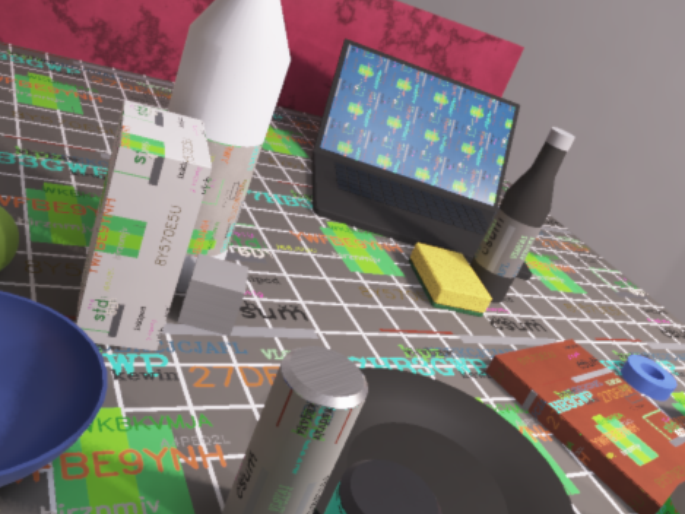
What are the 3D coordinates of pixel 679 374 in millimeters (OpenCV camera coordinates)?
(450, 157, 901)

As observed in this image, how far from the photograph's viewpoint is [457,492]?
1.795 feet

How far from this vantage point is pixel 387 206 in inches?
40.31

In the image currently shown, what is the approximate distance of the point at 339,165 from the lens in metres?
1.104

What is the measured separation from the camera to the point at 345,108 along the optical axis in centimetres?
114.1

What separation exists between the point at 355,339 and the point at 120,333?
23.5 cm

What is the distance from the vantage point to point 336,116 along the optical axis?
1.136 m

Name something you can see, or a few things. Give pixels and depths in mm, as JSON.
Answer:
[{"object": "laptop", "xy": [411, 152], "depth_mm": 1161}, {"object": "box", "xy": [142, 227], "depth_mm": 517}, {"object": "block", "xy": [213, 294], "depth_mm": 609}]

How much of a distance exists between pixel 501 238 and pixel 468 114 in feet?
1.343

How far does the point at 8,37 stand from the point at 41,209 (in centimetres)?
52.0

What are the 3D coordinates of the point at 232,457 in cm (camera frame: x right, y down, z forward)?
(-7.8, 14.4, 50.5)

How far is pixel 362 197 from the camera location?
1.019 metres

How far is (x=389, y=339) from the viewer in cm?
72.1

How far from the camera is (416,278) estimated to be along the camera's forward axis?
874 mm

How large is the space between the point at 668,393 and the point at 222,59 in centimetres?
63.7
